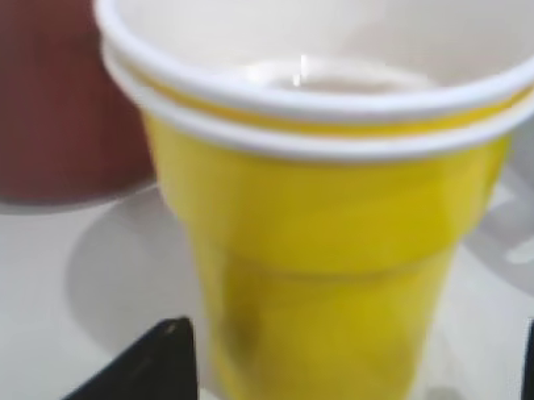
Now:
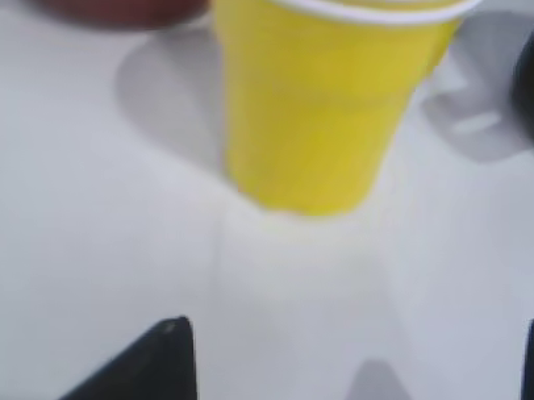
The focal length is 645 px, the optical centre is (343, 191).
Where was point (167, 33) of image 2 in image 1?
[131, 198]
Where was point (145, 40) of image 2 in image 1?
[105, 210]
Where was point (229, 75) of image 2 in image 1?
[195, 256]
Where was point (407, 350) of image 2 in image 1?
out of view
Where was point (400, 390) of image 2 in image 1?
out of view
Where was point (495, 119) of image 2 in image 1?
out of view
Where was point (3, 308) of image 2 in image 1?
out of view
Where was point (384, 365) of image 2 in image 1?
out of view
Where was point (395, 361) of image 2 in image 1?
out of view
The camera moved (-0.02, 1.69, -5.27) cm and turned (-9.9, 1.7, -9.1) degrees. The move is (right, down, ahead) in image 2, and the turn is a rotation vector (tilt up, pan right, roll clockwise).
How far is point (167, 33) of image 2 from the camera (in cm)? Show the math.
In image 1: (131, 198)
Lens distortion: small
Corrected for the turn = (131, 198) rotated by (9.9, -1.7, 9.1) degrees = (116, 49)
Disparity in x = 116 - 167 = -51 px
Pixels from centre = 116 - 343 = -227 px
Depth = (focal length · move right - pixels from centre · move ahead) / disparity = (645 · (-0.02) - (-227) · (-5.27)) / (-51) = (-12.9 - 1196.29) / (-51) = -1209.19 / (-51) = 23.7 cm
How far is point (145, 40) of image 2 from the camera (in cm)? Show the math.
In image 1: (105, 210)
Lens distortion: small
Corrected for the turn = (105, 210) rotated by (9.9, -1.7, 9.1) degrees = (88, 57)
Disparity in x = 88 - 145 = -57 px
Pixels from centre = 88 - 343 = -255 px
Depth = (focal length · move right - pixels from centre · move ahead) / disparity = (645 · (-0.02) - (-255) · (-5.27)) / (-57) = (-12.9 - 1343.85) / (-57) = -1356.75 / (-57) = 23.8 cm
